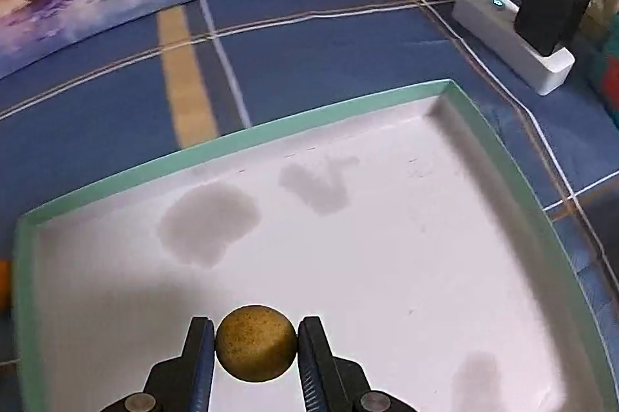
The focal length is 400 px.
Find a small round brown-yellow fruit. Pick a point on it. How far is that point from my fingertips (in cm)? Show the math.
Where the fingertips would meet: at (254, 335), depth ≈ 12.9 cm
Small round brown-yellow fruit: at (257, 344), depth ≈ 10.9 cm
Forward = object depth - fingertip depth = 10.9 - 12.9 = -2.0 cm
Right of the fingertips ≈ 0.1 cm
Down from the fingertips ≈ -0.3 cm
Total distance = √(forward² + right² + down²) = √((-2.0)² + 0.1² + (-0.3)²) = 2.0 cm
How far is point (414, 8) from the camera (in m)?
0.300
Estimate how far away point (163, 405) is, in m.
0.076
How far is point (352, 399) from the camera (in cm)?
7.8
